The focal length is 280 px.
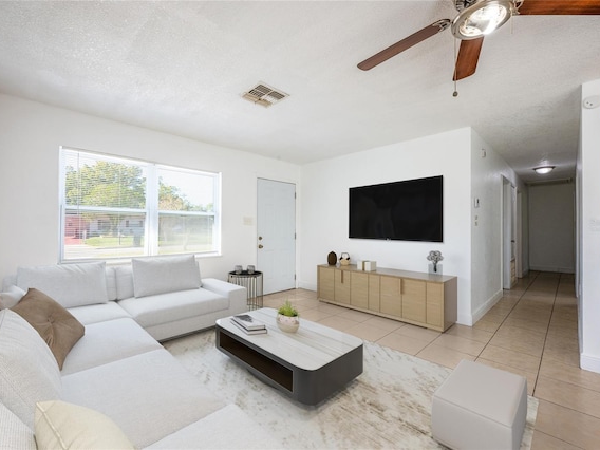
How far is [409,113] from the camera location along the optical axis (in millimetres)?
3247

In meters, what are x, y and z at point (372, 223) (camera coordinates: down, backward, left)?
(-0.03, -4.65, -1.18)

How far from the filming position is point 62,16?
1.72 m

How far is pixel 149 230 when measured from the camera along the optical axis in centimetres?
380

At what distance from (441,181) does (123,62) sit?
3839 mm

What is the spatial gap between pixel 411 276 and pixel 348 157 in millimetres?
2356

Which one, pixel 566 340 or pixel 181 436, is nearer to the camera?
pixel 181 436

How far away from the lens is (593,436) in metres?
1.78

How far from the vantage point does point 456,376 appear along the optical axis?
70.3 inches

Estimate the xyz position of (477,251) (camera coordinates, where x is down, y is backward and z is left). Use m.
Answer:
(0.37, -3.98, -2.47)

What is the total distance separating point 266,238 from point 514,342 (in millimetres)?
3757

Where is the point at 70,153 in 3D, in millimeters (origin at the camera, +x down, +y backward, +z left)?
(-833, -3181, 2686)

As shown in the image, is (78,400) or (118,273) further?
(118,273)

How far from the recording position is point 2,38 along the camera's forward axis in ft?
6.27

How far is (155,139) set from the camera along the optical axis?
3.79 meters

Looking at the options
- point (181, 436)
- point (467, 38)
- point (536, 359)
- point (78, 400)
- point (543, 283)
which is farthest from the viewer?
point (543, 283)

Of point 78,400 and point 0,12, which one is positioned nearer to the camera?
point 78,400

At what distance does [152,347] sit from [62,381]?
0.56m

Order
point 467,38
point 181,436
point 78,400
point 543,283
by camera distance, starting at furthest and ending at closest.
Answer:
point 543,283 > point 467,38 > point 78,400 > point 181,436

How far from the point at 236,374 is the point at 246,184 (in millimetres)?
3226

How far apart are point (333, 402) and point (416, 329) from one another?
1.93 meters

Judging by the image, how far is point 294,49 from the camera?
2046 mm

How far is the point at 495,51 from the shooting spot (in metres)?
2.12
